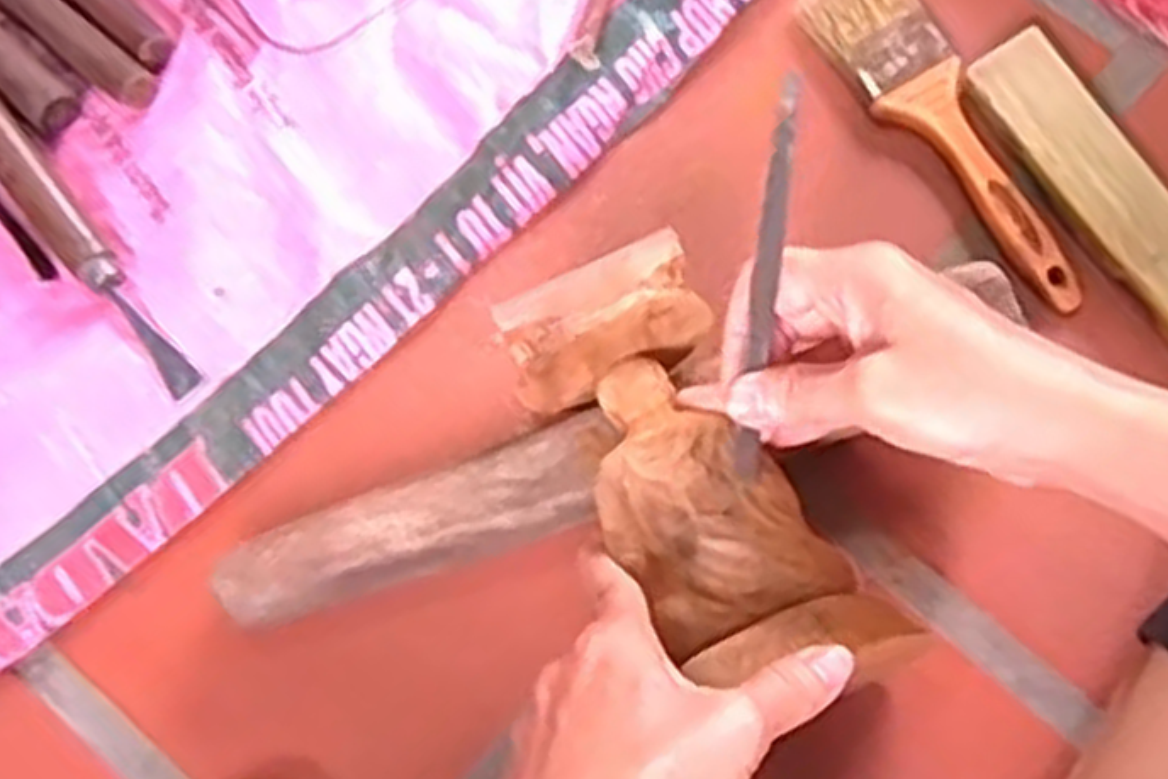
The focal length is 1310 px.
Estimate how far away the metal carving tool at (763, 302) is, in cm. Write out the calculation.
Opposite edges: (790, 76), (743, 478)
Physical span parallel to the image plane ≈ 13.9 cm
Apparent span = √((790 − 743)² + (478 − 76)²) = 405 px
Depth = focal length × physical span ÷ apparent span = 1310 × 13.9 ÷ 405 = 45.0 cm
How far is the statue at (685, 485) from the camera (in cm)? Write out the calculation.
Opposite edges: (598, 259), (862, 680)
Physical span parallel to the image plane ≈ 18.1 cm
Apparent span = √((862 − 598)² + (680 − 259)²) = 497 px
Depth = focal length × physical span ÷ apparent span = 1310 × 18.1 ÷ 497 = 47.7 cm
